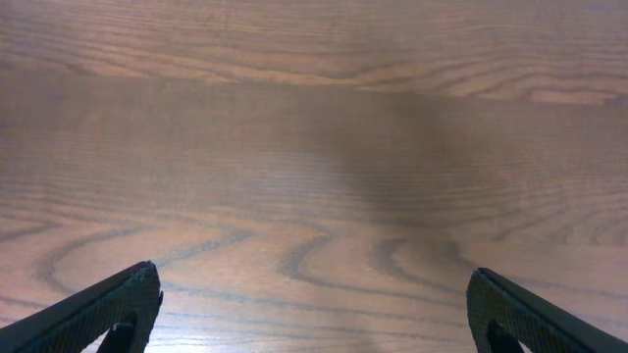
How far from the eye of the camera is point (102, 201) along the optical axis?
0.327 meters

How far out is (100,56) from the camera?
382 millimetres

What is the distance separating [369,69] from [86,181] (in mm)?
346

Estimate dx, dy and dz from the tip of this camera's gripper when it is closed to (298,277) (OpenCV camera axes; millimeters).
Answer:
(-12, 66, 221)

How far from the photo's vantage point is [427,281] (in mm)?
321

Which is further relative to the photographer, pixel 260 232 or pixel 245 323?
pixel 260 232

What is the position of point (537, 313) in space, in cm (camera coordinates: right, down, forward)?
(4.9, 3.0, 6.8)

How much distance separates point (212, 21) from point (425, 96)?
287 mm

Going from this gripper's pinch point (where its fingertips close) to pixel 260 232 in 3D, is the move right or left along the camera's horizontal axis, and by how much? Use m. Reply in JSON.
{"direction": "left", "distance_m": 0.052}

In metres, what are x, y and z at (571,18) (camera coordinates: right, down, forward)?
(0.370, -0.223, 0.448)

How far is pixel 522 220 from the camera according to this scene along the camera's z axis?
0.348 m

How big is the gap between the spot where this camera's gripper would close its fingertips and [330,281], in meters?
0.233

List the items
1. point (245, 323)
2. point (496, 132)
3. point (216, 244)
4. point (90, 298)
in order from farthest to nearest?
point (496, 132)
point (216, 244)
point (245, 323)
point (90, 298)

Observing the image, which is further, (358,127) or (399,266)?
(358,127)

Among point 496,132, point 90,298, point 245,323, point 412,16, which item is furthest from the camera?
point 412,16

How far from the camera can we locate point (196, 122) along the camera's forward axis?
36.2 centimetres

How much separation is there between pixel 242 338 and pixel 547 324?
0.284 m

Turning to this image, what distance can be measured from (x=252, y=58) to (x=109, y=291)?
36.4 cm

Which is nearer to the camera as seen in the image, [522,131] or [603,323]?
[603,323]

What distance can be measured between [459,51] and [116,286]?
0.460 meters

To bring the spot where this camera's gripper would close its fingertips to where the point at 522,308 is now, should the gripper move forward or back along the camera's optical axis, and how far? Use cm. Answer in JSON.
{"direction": "back", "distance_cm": 2.3}

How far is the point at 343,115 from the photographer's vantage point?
0.376 m

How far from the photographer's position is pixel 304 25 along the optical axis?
1.362 feet

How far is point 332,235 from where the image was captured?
330mm

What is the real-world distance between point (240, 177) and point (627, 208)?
438mm

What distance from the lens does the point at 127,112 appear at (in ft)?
1.183

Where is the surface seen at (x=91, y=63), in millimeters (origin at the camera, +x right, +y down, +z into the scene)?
(-263, -135, 379)
